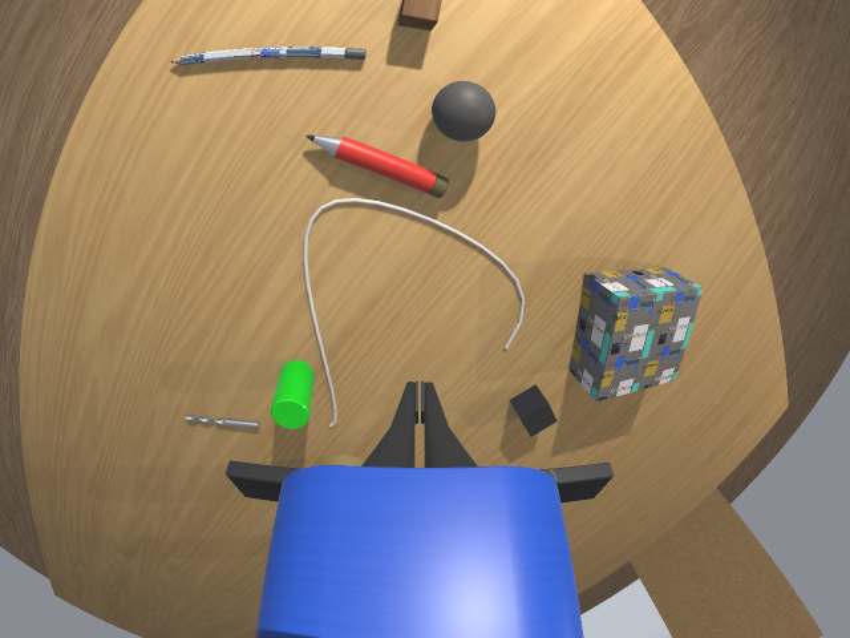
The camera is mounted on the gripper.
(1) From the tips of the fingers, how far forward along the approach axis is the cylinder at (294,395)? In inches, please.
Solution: 2.4 in
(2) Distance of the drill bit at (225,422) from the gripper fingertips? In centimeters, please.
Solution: 24.1 cm
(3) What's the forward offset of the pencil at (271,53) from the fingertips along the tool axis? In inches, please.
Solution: 5.9 in
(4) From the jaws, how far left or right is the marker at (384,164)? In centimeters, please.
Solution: left: 2.3 cm
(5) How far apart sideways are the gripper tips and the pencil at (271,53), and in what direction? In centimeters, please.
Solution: left: 9.3 cm
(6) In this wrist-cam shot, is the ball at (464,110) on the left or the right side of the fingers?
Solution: right
